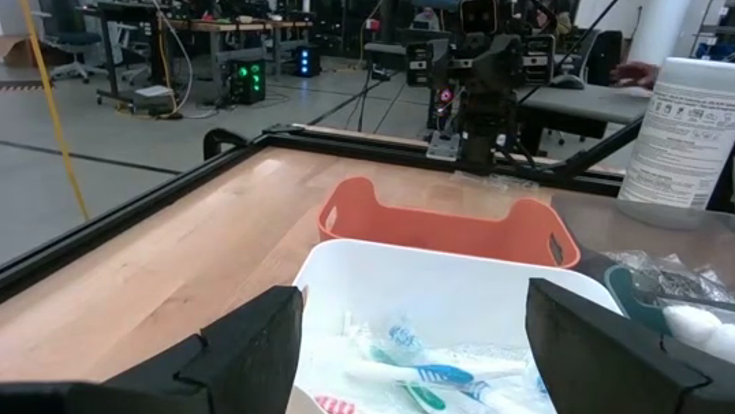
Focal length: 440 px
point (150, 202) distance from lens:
50.7 centimetres.
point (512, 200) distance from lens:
62.8 centimetres.
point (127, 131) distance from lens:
320.5 centimetres.
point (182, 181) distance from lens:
56.1 centimetres.
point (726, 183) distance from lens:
58.8 centimetres.
